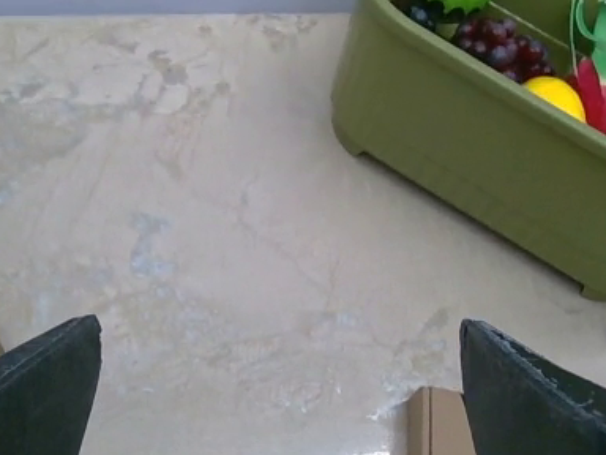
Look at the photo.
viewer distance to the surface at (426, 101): 46.3 cm.
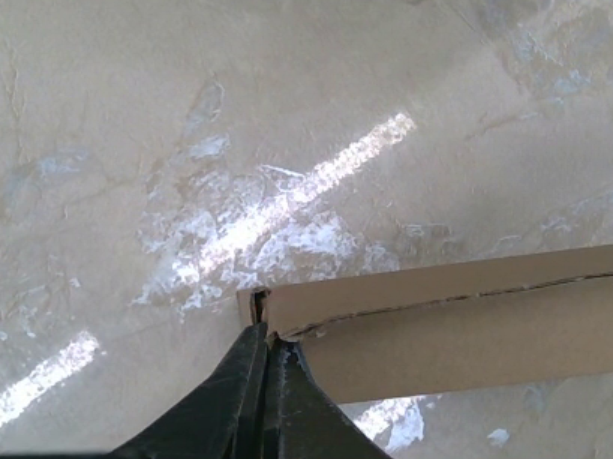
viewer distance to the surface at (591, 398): 29.6 cm.
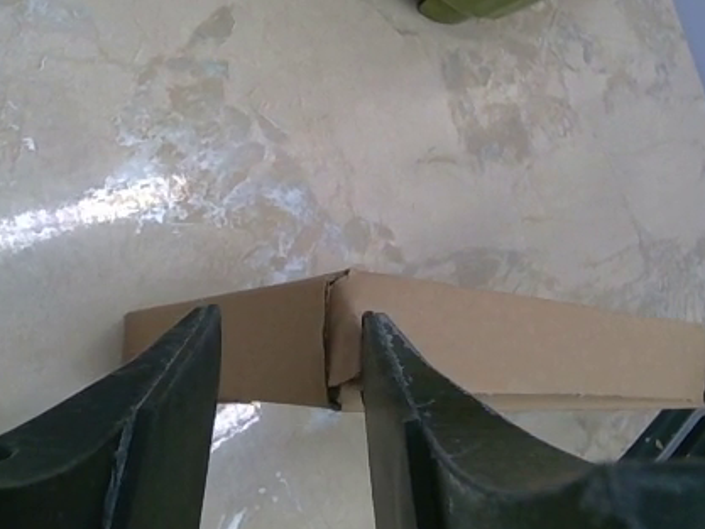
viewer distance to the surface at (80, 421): 8.4 cm.
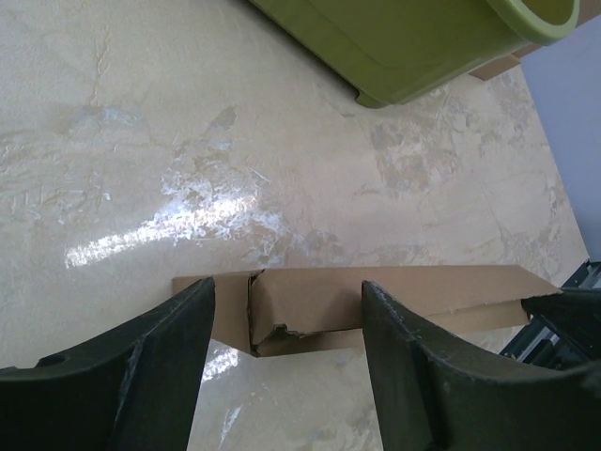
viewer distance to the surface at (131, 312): 23.3 cm.
